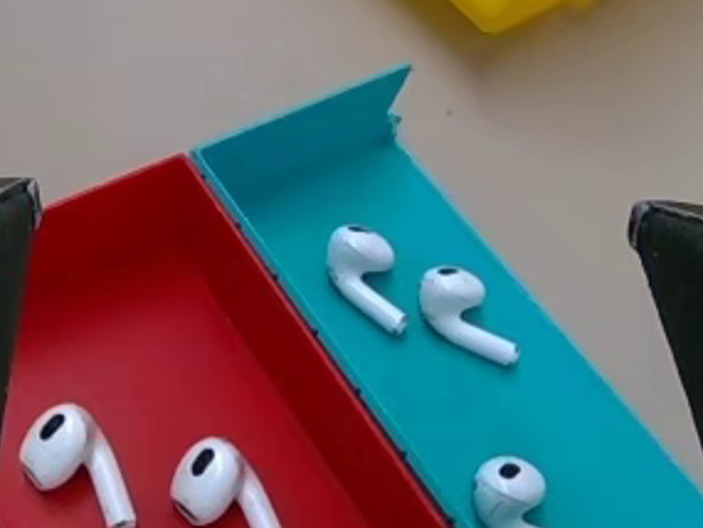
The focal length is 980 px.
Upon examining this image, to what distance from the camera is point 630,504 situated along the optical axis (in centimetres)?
24.1

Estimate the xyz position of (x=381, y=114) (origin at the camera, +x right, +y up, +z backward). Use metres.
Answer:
(0.008, 0.043, -0.281)

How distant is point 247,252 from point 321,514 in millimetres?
60

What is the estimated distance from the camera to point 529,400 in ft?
0.82

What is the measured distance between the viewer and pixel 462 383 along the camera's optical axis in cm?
24.9

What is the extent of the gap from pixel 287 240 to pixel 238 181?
21 mm

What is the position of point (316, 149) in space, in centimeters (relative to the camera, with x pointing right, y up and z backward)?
(-1.0, 3.3, -27.4)

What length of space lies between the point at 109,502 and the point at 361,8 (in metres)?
0.19

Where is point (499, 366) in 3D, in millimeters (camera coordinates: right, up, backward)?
(37, -25, -254)

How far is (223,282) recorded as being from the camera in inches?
9.44

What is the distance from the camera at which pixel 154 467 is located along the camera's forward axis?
0.728 feet

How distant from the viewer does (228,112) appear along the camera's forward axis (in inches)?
11.28

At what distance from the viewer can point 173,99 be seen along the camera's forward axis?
0.28 meters

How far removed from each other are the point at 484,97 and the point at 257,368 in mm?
125

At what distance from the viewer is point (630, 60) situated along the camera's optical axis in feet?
1.11

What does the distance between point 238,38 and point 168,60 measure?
2.5 centimetres

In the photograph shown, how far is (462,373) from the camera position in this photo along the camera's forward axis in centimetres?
25.1

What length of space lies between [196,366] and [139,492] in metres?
0.03
